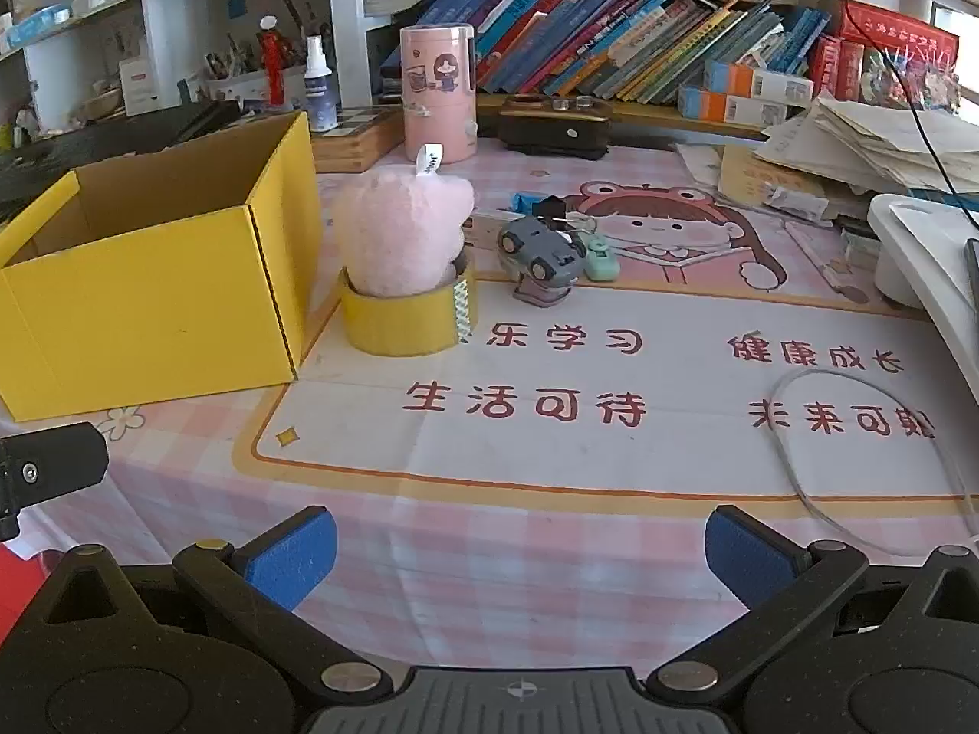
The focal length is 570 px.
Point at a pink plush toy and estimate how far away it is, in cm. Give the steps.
Position in the image: (400, 219)
Opposite edges: (395, 296), (407, 166)
Size in the image = √((407 - 395)² + (296 - 166)²) = 131 px
Actual size ≈ 7.5 cm
Depth = focal length × actual size / size in the image = 570 × 7.5 / 131 = 32.6 cm
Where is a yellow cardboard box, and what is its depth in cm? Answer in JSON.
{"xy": [153, 278], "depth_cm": 26.3}
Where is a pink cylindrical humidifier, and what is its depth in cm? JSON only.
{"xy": [438, 57], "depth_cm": 54.4}
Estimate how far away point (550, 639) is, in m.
0.282
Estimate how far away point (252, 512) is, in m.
0.272
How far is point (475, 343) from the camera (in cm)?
36.1
